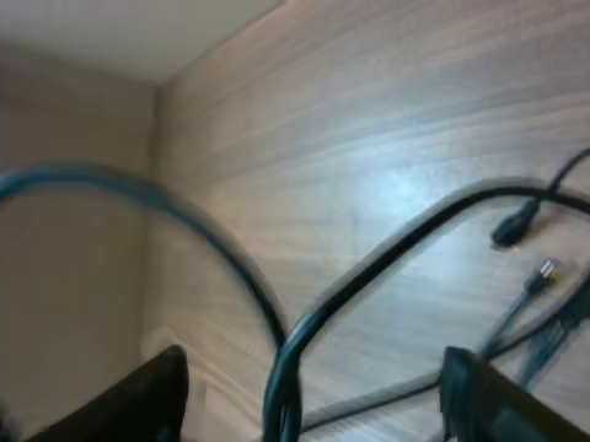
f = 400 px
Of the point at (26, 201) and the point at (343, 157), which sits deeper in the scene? It's the point at (26, 201).
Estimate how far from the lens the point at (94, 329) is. Close to 902 mm.
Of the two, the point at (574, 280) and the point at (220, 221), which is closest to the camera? Closer: the point at (574, 280)
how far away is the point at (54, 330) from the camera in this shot About 857 mm from the camera.
